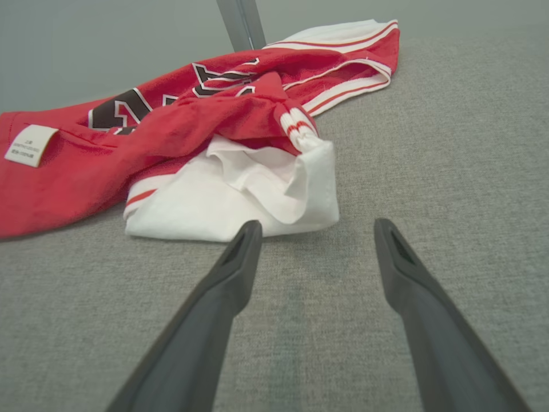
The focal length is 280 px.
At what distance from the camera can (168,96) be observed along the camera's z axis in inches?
10.51

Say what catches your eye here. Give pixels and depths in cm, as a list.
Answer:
- jersey [182,143]: 16.9 cm

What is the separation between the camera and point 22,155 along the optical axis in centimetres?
21.1

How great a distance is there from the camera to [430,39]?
284 mm

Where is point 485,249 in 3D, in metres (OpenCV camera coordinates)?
(0.099, 0.021, 0.122)

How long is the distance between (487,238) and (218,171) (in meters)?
0.15

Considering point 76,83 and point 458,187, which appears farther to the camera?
point 76,83

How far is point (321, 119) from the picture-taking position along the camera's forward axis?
0.708ft

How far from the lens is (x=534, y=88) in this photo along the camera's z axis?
18.8 centimetres

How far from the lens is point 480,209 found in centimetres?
13.5

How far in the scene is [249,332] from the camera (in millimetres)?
127

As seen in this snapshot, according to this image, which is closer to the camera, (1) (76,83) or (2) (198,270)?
(2) (198,270)

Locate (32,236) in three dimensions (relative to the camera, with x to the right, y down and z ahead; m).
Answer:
(-0.164, 0.020, 0.204)

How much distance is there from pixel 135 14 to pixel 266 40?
0.885 ft

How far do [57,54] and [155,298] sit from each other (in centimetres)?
79.7

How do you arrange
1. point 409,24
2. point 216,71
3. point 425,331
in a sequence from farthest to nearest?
point 409,24, point 216,71, point 425,331

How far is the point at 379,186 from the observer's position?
15.9 centimetres

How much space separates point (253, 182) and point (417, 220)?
0.09 metres
